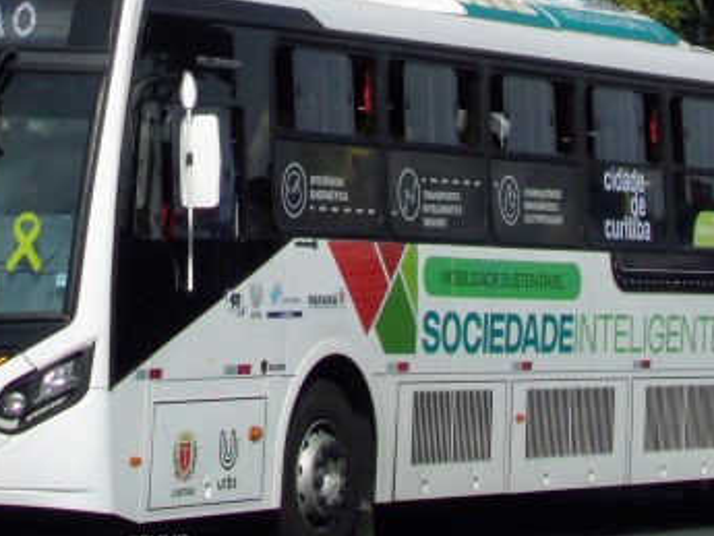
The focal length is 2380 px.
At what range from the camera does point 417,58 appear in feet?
45.9

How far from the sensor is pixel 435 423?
1406 cm

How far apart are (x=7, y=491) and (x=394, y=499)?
3.07 metres

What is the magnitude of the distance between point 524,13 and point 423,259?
97.4 inches

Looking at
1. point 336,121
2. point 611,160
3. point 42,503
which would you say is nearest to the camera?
point 42,503

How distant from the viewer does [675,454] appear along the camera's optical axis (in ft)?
53.4

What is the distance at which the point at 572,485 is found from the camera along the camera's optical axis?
1522 centimetres

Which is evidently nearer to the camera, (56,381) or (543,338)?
(56,381)

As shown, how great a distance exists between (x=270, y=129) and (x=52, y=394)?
225 centimetres

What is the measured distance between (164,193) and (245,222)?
82 centimetres

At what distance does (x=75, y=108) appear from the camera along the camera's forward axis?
38.0 feet

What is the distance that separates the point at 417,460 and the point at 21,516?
282 centimetres

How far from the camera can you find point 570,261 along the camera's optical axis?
1522cm

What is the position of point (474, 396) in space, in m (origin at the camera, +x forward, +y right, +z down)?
(14.41, 0.71, 0.77)

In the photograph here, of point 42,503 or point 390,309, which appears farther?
point 390,309

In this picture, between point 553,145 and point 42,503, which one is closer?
point 42,503

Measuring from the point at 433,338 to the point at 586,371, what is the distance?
1711 mm

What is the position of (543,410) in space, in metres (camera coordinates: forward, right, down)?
(14.98, 1.17, 0.89)

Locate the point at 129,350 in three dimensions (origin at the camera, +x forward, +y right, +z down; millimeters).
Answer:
(11498, -1102, 401)

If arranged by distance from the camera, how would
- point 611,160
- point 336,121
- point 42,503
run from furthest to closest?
1. point 611,160
2. point 336,121
3. point 42,503

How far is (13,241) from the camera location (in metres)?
11.4

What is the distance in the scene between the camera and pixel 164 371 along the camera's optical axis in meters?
11.8

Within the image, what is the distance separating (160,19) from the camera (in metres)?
12.0
